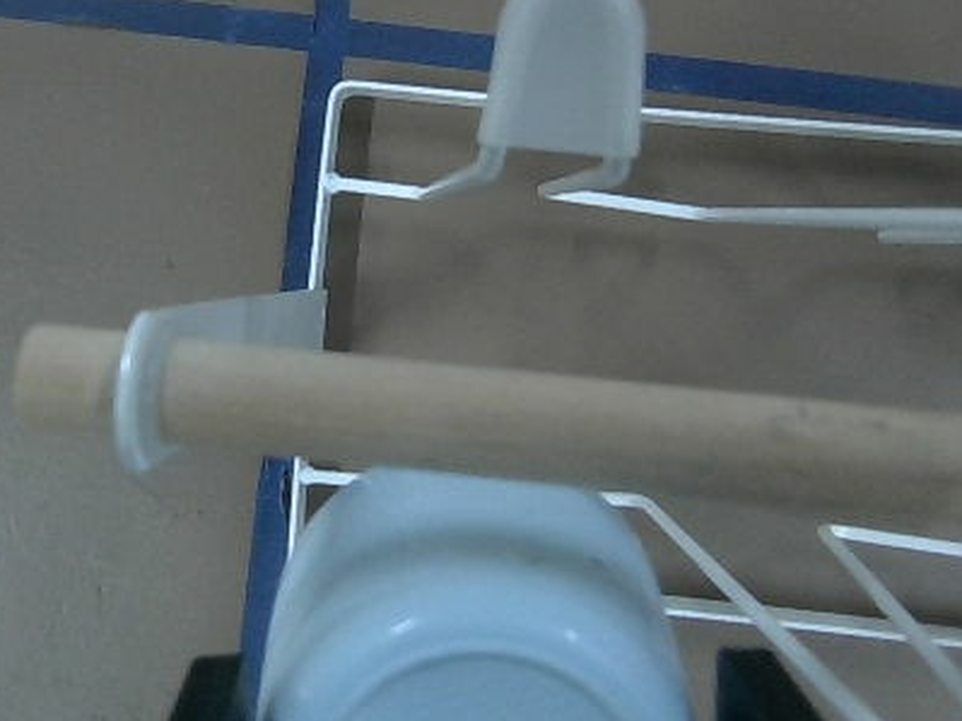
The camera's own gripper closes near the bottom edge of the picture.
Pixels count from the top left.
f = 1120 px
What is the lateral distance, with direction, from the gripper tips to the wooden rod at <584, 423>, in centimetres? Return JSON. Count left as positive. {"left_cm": -1.0}
